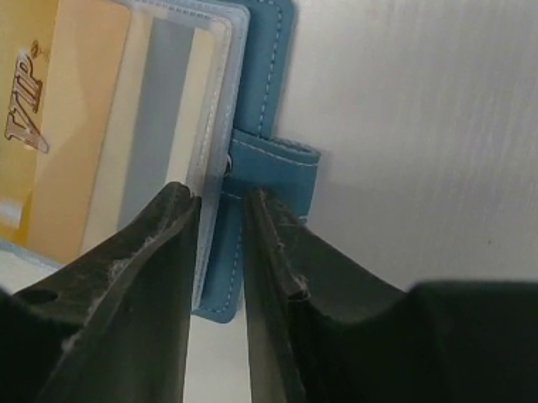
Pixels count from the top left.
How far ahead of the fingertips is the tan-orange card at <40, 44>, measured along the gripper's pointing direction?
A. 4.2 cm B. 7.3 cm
A.
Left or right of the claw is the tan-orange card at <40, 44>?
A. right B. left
B.
